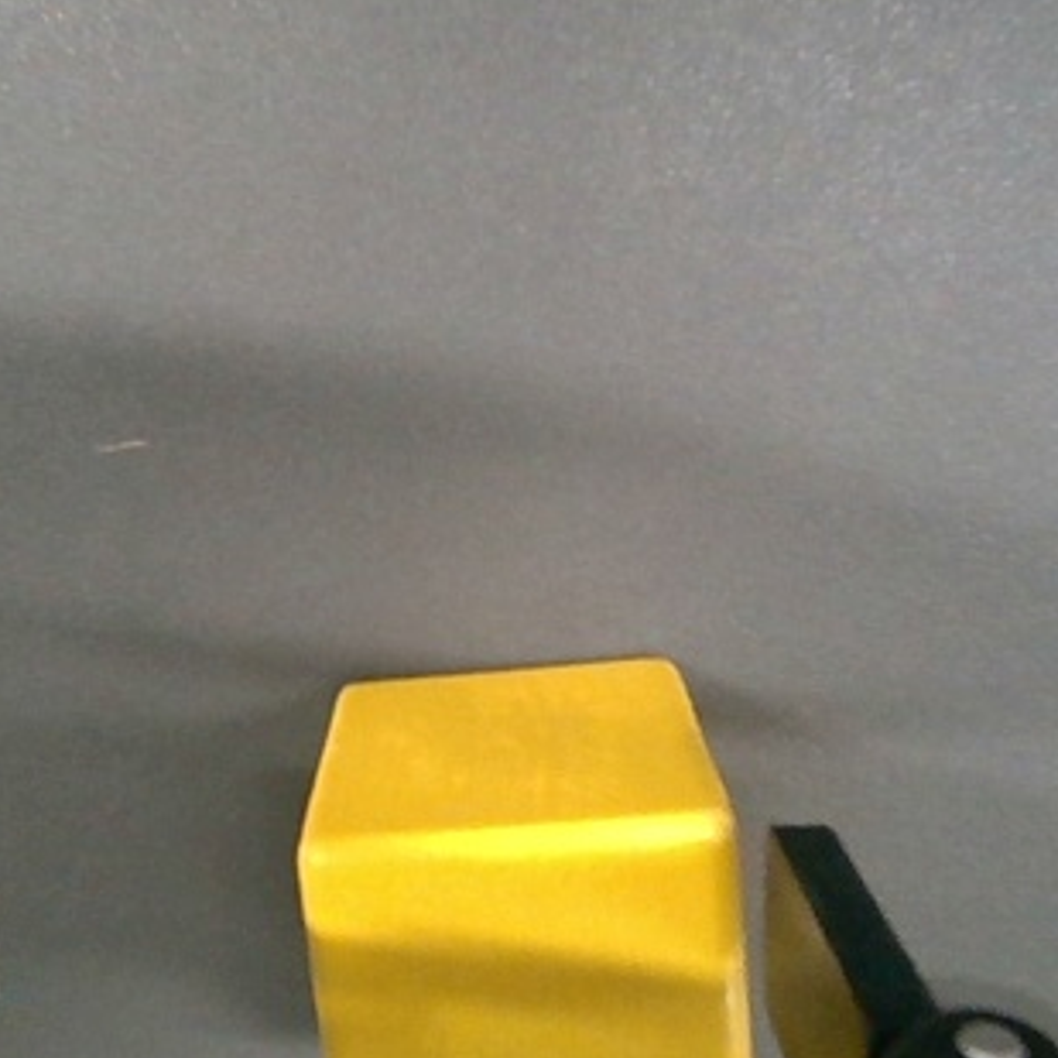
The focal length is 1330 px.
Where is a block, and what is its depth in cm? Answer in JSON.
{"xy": [525, 936], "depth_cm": 14.2}
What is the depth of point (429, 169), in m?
0.184
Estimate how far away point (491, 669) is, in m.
0.194
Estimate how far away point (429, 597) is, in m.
0.192
